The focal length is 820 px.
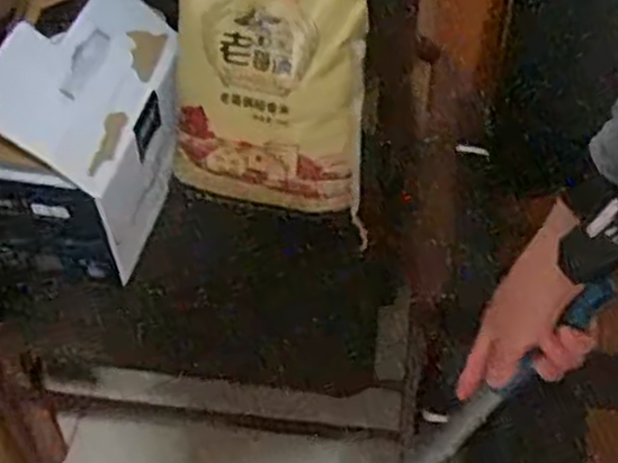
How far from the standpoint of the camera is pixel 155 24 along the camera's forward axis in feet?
3.436

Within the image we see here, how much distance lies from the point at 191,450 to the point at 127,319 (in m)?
0.519

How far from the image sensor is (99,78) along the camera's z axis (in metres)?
0.959

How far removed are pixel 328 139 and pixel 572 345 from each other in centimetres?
48.7

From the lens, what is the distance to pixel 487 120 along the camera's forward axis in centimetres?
101.8

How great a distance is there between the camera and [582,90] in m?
1.009

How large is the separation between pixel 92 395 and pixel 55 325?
10.8 cm

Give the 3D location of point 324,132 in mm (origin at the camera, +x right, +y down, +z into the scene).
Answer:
(21, -118, 967)

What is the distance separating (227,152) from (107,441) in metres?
0.690

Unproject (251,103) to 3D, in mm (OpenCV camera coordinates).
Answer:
(-64, -148, 956)

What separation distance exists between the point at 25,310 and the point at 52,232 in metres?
0.117

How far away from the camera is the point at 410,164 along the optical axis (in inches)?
40.69

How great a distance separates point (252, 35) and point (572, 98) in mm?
408

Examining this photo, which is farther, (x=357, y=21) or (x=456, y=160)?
(x=456, y=160)

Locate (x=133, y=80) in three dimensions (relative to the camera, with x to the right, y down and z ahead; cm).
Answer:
(-20.2, -17.8, 98.4)

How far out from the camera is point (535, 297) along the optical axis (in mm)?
541

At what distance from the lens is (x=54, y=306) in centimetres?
100.7

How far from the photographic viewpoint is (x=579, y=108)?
101.8 centimetres

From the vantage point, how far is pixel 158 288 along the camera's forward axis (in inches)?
40.82
